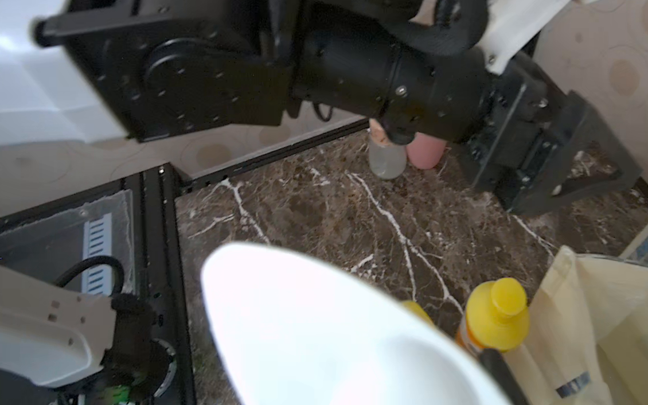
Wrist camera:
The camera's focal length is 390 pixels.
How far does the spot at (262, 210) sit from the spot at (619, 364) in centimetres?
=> 53.2 centimeters.
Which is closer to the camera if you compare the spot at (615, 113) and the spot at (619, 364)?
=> The spot at (619, 364).
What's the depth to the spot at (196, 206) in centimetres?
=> 67.9 centimeters.
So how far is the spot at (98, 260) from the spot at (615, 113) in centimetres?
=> 79.9 centimeters.
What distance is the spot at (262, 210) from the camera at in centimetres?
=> 65.3 centimeters.
